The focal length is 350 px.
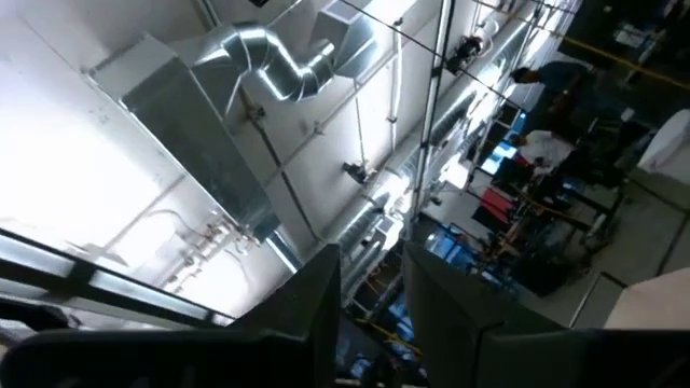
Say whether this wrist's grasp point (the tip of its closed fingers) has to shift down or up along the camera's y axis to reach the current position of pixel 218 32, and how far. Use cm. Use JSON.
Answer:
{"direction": "up", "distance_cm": 65.7}

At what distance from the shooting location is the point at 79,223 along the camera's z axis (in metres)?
1.64

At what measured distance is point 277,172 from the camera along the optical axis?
232.3cm

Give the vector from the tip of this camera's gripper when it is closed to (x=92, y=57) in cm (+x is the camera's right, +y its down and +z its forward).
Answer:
(-93.6, -53.0, 117.4)

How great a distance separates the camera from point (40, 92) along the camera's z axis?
1271 mm

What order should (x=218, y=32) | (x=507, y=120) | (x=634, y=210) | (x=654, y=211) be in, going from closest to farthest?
(x=218, y=32) → (x=654, y=211) → (x=634, y=210) → (x=507, y=120)

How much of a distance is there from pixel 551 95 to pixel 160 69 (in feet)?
9.34

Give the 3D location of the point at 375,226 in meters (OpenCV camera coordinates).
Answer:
(0.344, 0.317, 3.549)

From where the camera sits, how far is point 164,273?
6.993 ft

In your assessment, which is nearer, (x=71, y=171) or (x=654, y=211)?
(x=71, y=171)

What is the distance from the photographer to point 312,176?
2640mm

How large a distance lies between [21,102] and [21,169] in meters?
0.28

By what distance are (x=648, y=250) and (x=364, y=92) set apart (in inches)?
84.97

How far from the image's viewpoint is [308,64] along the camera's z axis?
1.72 m

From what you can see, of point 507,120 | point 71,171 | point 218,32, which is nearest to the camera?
point 218,32

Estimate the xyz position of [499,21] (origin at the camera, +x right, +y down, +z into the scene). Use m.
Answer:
(1.408, -1.555, 3.088)

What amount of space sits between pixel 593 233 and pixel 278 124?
8.990ft

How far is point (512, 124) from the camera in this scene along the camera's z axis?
3.51m

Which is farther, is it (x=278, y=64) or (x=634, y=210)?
(x=634, y=210)

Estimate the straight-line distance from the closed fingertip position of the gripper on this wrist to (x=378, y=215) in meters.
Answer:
3.47

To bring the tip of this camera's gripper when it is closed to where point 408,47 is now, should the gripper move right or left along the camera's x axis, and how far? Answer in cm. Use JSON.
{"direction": "right", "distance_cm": 46.4}

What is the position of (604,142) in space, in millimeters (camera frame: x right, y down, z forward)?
(2080, -418, 2741)

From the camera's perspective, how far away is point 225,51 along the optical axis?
137.1 cm

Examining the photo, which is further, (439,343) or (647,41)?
(647,41)

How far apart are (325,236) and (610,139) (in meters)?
2.49

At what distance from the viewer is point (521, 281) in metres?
3.19

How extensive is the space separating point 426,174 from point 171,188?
2597 mm
